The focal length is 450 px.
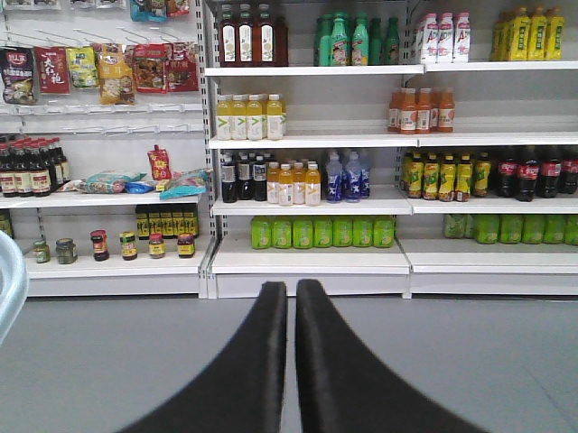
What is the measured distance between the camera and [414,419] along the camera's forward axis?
61 mm

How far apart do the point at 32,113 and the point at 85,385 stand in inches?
51.85

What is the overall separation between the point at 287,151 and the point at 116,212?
913mm

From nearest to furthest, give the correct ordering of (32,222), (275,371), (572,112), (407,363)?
(275,371) < (407,363) < (572,112) < (32,222)

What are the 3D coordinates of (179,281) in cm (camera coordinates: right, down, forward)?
(-47.2, 35.4, 198.5)

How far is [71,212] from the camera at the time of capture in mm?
2242

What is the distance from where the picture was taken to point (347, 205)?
1.97 meters

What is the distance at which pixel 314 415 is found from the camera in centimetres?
7.1

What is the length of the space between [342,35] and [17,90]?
1.50 m

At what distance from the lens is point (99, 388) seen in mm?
1493

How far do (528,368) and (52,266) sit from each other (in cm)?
196.5

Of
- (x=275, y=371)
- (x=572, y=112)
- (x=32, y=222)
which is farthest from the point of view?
(x=32, y=222)

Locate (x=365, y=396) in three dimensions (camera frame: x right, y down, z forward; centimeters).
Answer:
(1.2, 2.9, 6.7)

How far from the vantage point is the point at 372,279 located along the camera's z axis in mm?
1952

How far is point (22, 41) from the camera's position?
2.06m

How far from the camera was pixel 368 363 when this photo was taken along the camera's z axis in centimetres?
7.9

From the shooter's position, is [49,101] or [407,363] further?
[49,101]

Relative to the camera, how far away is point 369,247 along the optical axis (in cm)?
211.9

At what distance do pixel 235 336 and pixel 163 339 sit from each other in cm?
179.5

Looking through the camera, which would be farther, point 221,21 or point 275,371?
point 221,21

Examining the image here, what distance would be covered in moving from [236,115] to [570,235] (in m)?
1.64

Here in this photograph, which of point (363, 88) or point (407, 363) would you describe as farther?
point (363, 88)

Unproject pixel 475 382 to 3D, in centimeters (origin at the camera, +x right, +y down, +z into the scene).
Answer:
(62.6, 59.4, 148.2)
